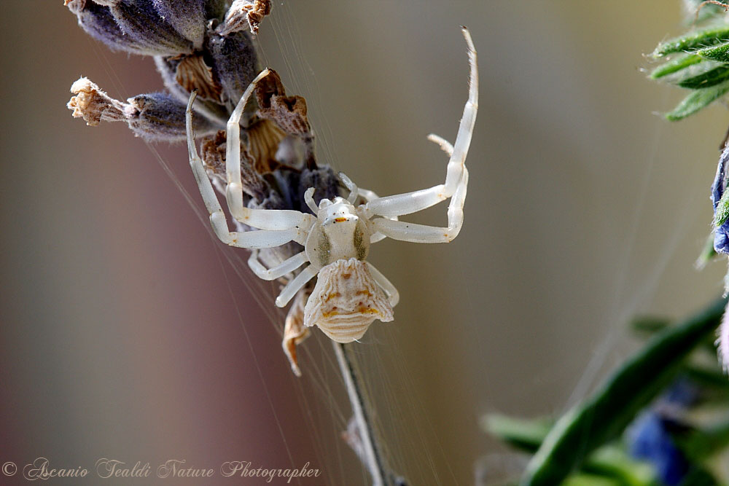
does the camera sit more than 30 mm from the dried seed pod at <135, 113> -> Yes.
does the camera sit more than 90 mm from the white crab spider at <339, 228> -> No.
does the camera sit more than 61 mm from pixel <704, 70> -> No.
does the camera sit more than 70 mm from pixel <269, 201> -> No.
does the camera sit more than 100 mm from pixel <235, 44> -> No.
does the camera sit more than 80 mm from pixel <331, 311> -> No.
